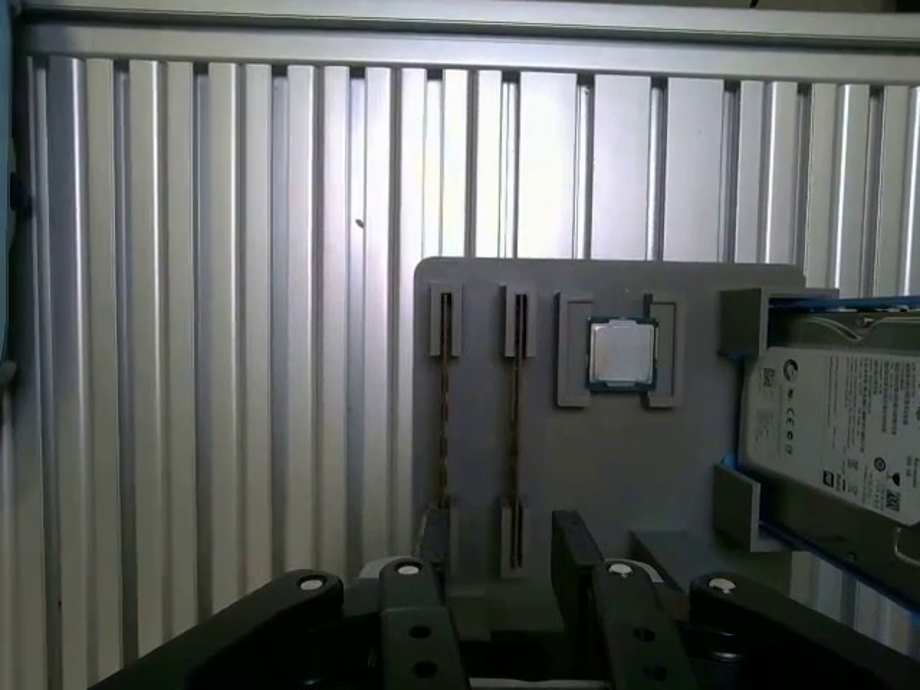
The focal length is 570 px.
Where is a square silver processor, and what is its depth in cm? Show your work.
Pixel: (621, 348)
Endpoints: (622, 319), (622, 388)
Span in pixels = 388 - 319 = 69 px
True span ≈ 3.5 cm
Depth = focal length × true span / span in pixels = 570 × 3.5 / 69 = 28.9 cm
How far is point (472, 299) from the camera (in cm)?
29.0
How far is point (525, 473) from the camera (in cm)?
29.7
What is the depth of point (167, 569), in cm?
30.1
